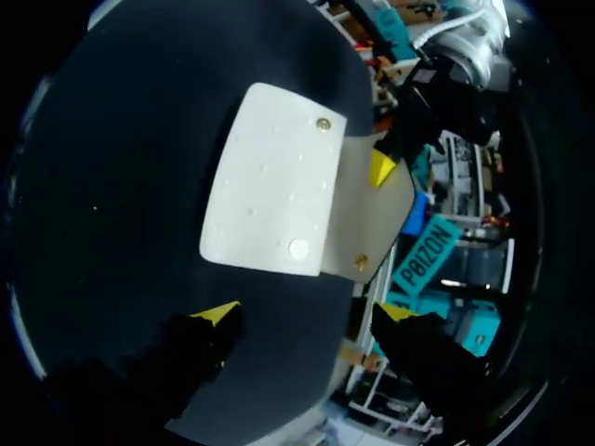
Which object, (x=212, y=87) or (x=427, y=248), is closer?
(x=212, y=87)

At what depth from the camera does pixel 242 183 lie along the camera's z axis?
17.1cm

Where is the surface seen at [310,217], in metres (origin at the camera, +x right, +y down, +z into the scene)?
(0.003, -0.014, 0.202)

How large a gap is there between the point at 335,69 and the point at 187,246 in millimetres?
488

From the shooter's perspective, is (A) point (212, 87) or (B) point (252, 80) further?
(B) point (252, 80)

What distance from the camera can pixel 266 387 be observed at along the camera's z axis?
299 millimetres

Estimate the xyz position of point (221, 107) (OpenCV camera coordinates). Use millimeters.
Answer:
(-107, -155, 194)

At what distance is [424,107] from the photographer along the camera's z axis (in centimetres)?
14.8

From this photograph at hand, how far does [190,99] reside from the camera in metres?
0.161

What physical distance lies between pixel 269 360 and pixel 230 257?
0.248m

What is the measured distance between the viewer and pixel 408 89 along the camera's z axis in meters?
0.144

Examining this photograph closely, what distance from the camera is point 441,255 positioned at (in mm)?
667

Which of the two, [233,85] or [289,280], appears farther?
[289,280]

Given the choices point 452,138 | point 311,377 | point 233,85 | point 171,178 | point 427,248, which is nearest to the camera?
point 171,178

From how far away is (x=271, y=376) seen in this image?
1.012 feet

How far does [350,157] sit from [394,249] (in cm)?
68.1

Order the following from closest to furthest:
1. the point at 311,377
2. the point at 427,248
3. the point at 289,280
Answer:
1. the point at 289,280
2. the point at 311,377
3. the point at 427,248

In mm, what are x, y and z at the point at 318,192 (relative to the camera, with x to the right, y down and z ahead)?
(12, -41, 205)

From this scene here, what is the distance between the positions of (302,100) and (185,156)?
14.7 centimetres

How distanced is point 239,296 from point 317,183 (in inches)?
7.12

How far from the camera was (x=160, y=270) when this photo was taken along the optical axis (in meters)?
0.166

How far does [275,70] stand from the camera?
0.789 feet

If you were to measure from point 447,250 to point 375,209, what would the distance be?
668mm
